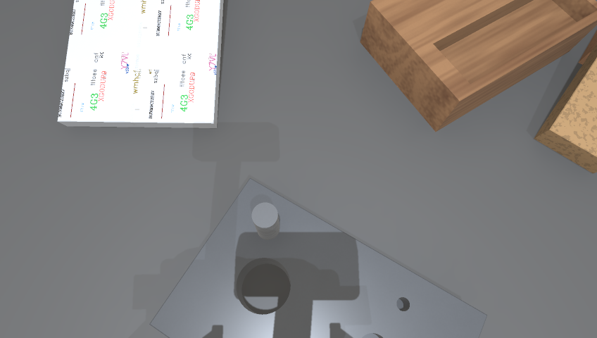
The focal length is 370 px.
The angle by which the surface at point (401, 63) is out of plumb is 0 degrees.
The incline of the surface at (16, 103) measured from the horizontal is 0 degrees.
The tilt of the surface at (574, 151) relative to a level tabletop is 79 degrees.
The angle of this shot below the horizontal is 68 degrees.
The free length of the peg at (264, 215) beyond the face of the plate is 2.9cm.
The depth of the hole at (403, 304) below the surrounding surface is 1.2cm.
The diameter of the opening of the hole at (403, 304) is 0.7cm.
